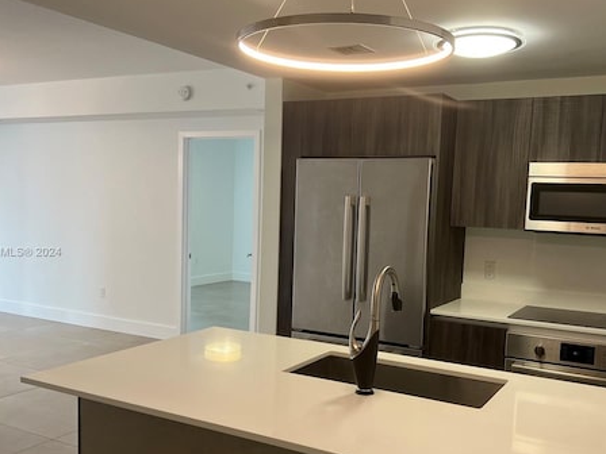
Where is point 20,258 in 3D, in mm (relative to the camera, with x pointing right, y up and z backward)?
(-3507, -401, -7917)

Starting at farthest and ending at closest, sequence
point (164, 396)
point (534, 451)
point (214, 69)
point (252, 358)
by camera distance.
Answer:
point (214, 69), point (252, 358), point (164, 396), point (534, 451)

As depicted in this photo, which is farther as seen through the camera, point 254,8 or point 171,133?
point 171,133

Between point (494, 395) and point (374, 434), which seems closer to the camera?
point (374, 434)

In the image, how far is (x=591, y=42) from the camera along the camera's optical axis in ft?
10.6

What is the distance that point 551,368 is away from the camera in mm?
3473

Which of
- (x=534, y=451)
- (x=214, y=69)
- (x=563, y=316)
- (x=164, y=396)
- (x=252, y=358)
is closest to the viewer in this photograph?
(x=534, y=451)

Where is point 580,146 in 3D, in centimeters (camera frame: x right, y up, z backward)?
(163, 47, -365)

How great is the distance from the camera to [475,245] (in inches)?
174

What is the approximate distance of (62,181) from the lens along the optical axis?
292 inches

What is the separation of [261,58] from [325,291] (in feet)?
7.09

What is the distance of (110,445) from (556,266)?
10.1 ft

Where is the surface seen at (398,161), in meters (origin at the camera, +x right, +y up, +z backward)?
(0.59, 0.40, -3.88)

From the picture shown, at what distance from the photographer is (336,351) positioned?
2.70 meters

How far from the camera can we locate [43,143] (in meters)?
7.60

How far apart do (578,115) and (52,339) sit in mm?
5565

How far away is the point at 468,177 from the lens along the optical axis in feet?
13.1

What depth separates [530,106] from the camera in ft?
12.4

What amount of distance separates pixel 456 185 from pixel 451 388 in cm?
191

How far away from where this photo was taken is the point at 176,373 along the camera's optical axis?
7.66 feet

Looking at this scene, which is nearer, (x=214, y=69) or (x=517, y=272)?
(x=517, y=272)

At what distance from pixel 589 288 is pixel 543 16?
1.96m

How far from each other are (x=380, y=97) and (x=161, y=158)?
332 cm
